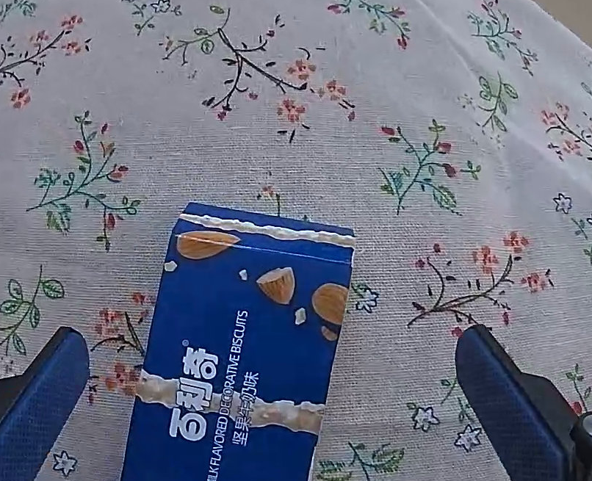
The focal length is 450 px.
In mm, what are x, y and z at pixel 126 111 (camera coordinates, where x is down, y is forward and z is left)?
(-50, 165, 67)

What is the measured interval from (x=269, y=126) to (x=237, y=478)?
12.1 centimetres

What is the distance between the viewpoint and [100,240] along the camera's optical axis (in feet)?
0.49

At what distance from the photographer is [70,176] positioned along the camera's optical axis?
0.516 feet

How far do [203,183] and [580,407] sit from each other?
16.4 centimetres

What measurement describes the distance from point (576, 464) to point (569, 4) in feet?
2.49

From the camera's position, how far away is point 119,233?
15.2 cm

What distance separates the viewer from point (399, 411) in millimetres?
139

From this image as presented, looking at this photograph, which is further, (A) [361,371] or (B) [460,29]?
(B) [460,29]

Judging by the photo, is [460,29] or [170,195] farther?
[460,29]

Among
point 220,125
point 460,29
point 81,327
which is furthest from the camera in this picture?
point 460,29

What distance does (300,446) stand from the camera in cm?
12.0

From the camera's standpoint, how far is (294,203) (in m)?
0.16

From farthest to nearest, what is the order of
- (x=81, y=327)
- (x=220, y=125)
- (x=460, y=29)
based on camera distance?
1. (x=460, y=29)
2. (x=220, y=125)
3. (x=81, y=327)

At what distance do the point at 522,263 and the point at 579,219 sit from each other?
38 mm

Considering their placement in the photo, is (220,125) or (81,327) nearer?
(81,327)

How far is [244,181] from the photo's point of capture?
159 millimetres

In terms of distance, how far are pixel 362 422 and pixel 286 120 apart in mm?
111

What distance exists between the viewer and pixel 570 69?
20.9cm

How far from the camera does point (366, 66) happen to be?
0.577 ft

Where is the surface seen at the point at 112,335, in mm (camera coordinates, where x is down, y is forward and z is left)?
(33, 143, 62)

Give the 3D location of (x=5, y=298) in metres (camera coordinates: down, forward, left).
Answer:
(0.024, 0.143, 0.107)

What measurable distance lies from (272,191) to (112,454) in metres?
0.11
